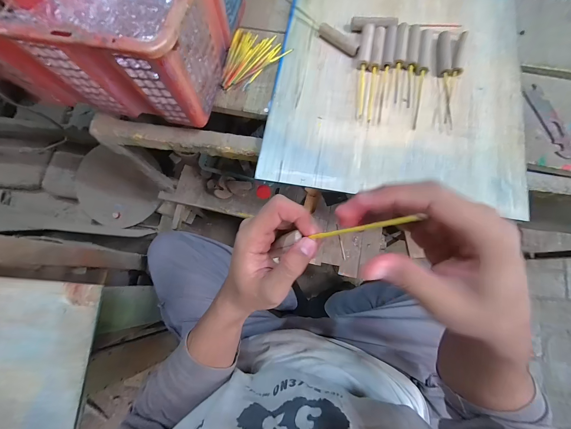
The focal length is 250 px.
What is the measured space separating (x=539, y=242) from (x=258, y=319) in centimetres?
114.0

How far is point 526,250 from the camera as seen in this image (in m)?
1.004

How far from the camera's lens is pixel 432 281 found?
150 millimetres

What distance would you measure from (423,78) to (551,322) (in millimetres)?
1129

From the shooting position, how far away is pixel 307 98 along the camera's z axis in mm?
424

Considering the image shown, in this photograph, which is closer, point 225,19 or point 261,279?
point 261,279

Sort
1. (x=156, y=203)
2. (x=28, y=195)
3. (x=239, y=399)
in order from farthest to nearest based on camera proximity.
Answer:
(x=28, y=195)
(x=156, y=203)
(x=239, y=399)

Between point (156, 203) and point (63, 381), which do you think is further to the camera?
point (156, 203)

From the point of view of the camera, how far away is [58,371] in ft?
0.982

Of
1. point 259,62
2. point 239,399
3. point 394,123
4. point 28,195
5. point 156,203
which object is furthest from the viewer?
point 28,195

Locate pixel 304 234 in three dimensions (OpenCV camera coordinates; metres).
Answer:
(0.016, 0.016, 0.206)

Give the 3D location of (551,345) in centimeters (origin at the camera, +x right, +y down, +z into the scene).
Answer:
(98.5, 48.3, 93.6)

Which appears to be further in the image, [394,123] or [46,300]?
[394,123]

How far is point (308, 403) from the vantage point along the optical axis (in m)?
0.264

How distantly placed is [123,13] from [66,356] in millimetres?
560

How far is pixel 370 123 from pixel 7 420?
2.003 ft

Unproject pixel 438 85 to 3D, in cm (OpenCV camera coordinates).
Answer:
(25.0, -21.1, 41.4)

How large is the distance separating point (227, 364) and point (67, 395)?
0.626ft

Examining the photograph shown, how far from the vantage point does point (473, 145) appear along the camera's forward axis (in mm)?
390

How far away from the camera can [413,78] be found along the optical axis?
16.45 inches

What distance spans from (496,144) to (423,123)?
0.370ft

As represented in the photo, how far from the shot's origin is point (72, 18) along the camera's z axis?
1.483ft

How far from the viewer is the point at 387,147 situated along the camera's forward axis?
0.398 m
